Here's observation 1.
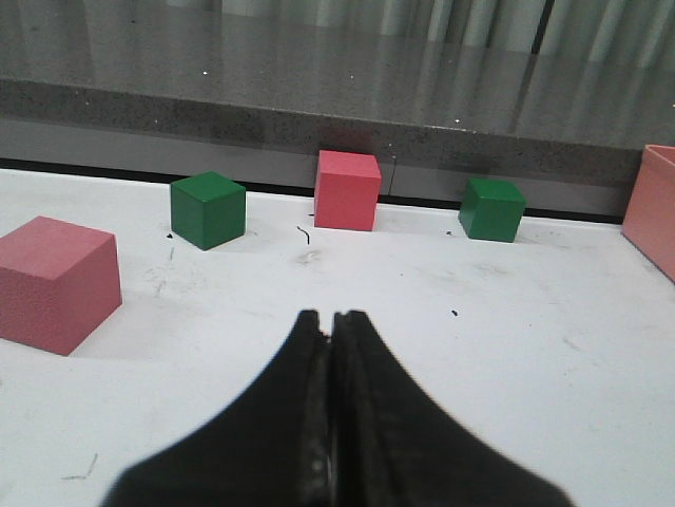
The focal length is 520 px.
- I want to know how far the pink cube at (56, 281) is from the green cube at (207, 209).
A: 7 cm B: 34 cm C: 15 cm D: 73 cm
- C
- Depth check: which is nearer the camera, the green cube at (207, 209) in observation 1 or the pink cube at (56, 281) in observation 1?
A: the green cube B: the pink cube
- B
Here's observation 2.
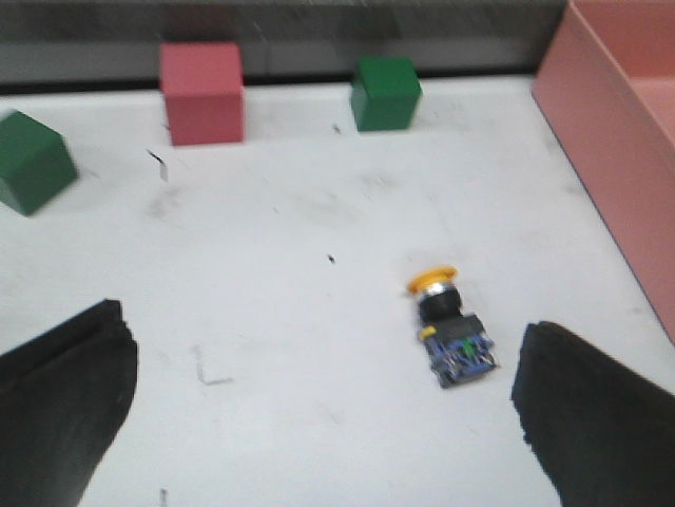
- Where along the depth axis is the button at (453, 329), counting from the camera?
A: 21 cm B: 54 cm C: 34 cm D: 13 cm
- C
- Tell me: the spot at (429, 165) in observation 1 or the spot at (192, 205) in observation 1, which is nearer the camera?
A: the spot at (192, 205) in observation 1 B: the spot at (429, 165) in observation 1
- A
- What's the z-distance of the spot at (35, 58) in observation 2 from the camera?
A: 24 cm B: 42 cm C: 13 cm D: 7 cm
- B
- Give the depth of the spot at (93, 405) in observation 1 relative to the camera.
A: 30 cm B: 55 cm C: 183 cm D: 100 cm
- A
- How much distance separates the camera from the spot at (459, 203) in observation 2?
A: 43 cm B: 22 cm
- A
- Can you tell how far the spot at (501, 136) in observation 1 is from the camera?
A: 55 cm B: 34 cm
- A
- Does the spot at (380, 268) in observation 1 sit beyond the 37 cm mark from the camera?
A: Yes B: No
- A
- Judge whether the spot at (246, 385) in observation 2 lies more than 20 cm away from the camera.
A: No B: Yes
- B
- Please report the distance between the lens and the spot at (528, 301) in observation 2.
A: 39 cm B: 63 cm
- A
